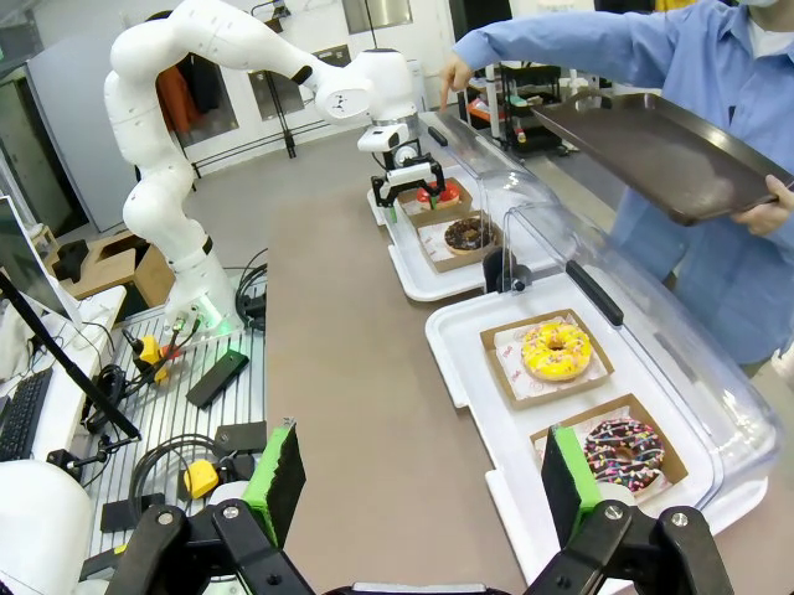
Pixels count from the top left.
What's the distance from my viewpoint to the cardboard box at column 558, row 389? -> About 52.7 cm from the camera.
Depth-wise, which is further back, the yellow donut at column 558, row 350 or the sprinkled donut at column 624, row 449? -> The yellow donut, I'd say.
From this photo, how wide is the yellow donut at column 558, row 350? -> roughly 9.1 cm
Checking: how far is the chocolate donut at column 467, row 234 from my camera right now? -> The chocolate donut at column 467, row 234 sits about 80.9 cm away.
